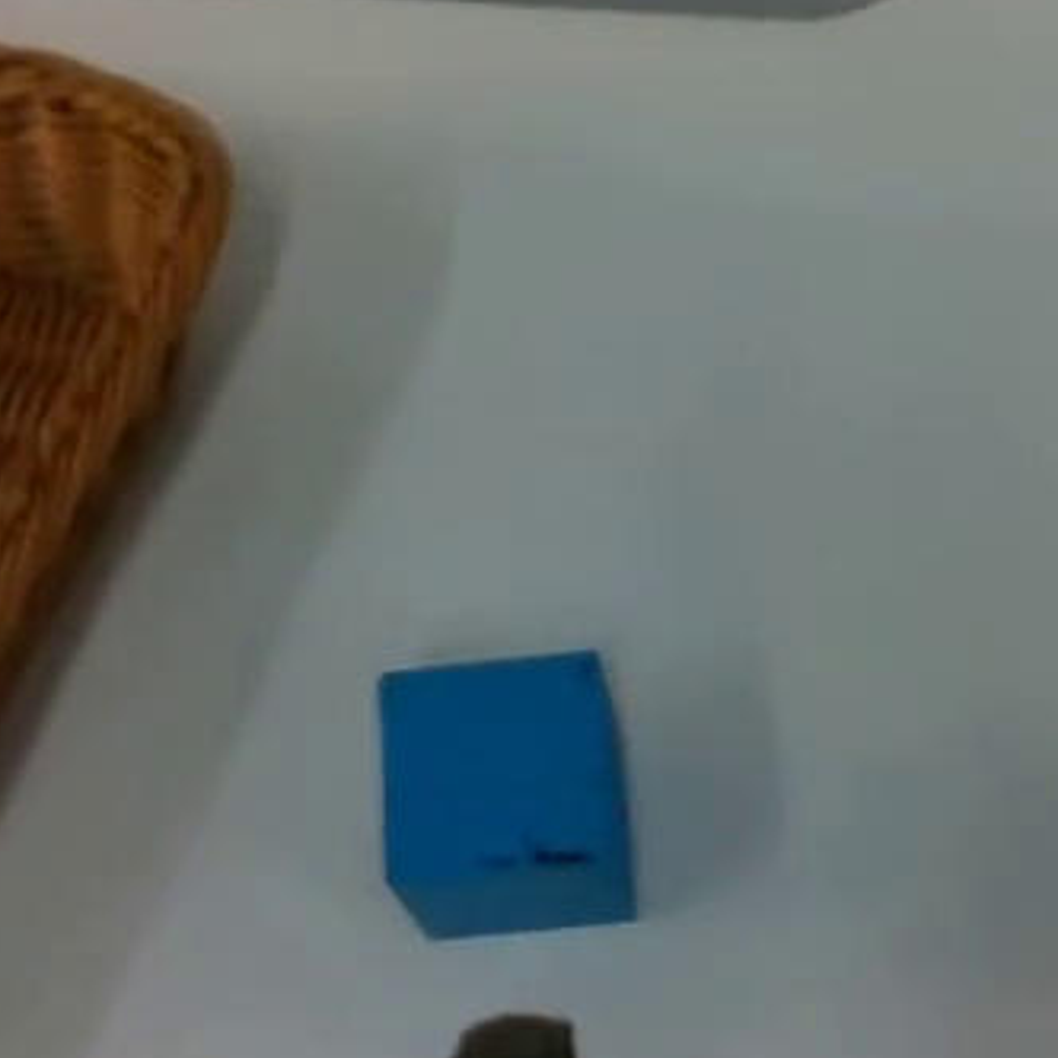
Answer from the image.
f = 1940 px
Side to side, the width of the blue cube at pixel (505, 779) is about 0.05 m.
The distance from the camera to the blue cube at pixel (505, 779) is 0.41 m.
